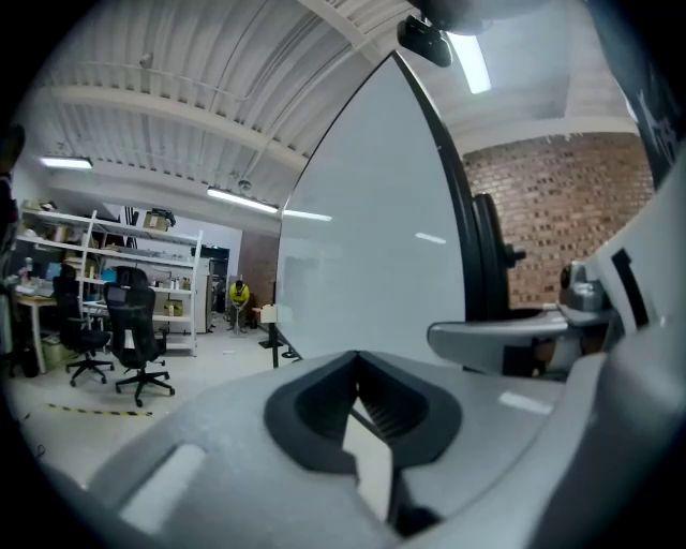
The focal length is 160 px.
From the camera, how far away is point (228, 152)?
1.35 meters

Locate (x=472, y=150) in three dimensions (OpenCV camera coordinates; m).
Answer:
(1.103, -1.074, 1.003)

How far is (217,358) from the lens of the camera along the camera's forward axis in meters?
1.58

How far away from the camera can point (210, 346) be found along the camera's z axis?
6.121 feet

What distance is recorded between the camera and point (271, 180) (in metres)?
1.96

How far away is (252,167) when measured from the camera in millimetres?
1463

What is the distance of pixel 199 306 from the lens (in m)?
2.36

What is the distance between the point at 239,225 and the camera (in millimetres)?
2425

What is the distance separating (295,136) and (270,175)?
720 mm

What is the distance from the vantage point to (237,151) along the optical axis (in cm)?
136.3

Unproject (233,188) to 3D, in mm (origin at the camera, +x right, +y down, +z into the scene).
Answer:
(-1723, -1278, 1991)

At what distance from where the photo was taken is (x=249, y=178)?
185.2cm

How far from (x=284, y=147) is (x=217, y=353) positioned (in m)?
2.71

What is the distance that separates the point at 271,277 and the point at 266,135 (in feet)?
8.08

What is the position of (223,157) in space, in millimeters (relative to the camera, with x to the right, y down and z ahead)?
(-1455, -1363, 1387)
